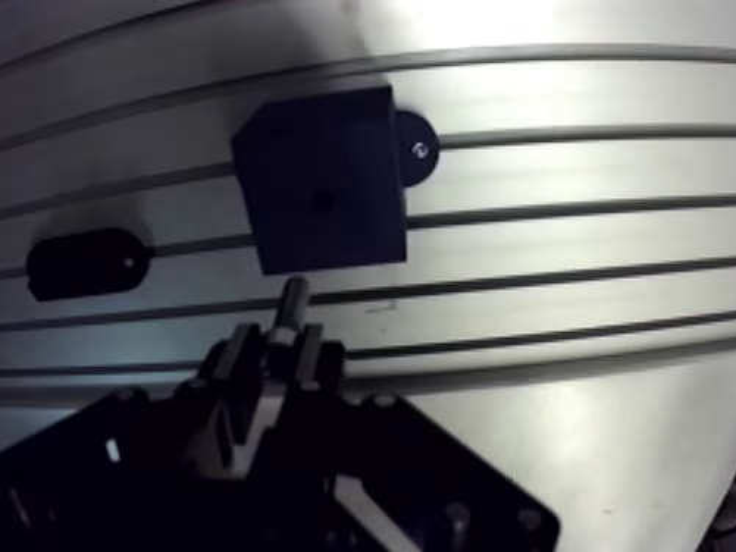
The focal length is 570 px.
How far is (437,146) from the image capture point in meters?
0.308

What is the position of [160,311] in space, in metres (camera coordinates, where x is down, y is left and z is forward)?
(0.026, 0.154, 0.397)

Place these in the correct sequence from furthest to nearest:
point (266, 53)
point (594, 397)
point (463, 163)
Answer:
point (594, 397), point (463, 163), point (266, 53)

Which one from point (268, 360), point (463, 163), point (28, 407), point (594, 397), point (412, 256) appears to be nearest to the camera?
point (268, 360)

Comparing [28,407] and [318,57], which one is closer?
[318,57]

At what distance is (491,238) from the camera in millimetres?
349

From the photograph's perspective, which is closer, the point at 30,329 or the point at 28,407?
the point at 30,329

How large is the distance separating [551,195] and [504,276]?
64 millimetres

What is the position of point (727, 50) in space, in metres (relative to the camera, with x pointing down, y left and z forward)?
(-0.142, -0.221, 0.275)

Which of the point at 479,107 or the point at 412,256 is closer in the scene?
the point at 479,107

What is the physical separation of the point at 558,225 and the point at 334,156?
6.43 inches

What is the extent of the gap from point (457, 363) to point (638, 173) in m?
0.186

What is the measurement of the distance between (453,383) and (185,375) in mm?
206

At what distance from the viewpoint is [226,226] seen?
1.157ft

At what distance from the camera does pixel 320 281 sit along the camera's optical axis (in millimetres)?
371

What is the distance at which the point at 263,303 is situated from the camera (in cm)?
39.2

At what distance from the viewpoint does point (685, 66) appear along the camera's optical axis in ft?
0.916

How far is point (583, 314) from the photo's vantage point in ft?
1.234

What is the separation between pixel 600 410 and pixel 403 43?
1.016ft

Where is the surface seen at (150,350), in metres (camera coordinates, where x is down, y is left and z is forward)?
(0.057, 0.169, 0.411)

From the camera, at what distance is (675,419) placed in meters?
0.414

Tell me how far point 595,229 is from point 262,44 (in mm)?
233

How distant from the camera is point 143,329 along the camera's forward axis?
401mm
